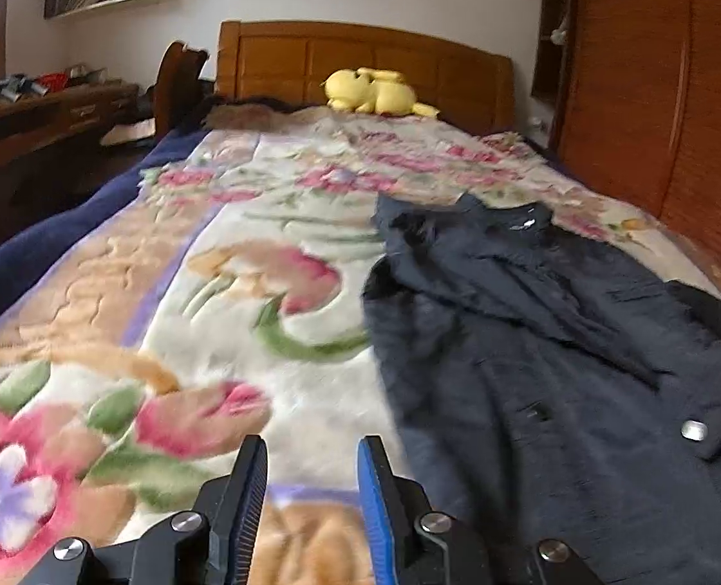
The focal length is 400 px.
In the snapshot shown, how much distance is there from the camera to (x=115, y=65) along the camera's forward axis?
1523 mm

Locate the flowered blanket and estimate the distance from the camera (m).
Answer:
(65, 337), 0.265 m

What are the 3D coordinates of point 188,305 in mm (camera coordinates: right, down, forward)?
(-151, 9, 328)

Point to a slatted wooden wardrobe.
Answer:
(709, 112)

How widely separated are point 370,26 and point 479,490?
6.638 feet

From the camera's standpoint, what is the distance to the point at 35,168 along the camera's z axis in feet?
3.08

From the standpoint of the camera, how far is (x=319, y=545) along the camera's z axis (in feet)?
0.48

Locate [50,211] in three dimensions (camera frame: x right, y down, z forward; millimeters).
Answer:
(-951, -301, 957)

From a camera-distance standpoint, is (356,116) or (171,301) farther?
(356,116)

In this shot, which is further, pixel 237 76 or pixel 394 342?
pixel 237 76

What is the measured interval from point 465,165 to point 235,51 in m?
1.23

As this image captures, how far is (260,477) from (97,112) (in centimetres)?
176.0

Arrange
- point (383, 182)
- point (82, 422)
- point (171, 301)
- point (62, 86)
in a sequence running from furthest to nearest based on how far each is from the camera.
point (62, 86) → point (383, 182) → point (171, 301) → point (82, 422)

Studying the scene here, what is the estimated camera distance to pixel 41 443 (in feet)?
0.55

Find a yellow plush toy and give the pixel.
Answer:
(374, 93)

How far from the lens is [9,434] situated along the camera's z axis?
6.52 inches

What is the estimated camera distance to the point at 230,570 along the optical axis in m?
0.06

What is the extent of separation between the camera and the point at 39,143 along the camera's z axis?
0.93m

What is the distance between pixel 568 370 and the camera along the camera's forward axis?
0.943 ft

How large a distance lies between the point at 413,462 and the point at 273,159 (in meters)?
0.87

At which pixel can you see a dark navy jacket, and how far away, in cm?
[548,369], 28.6 cm

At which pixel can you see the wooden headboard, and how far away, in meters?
(362, 58), 1.666 meters
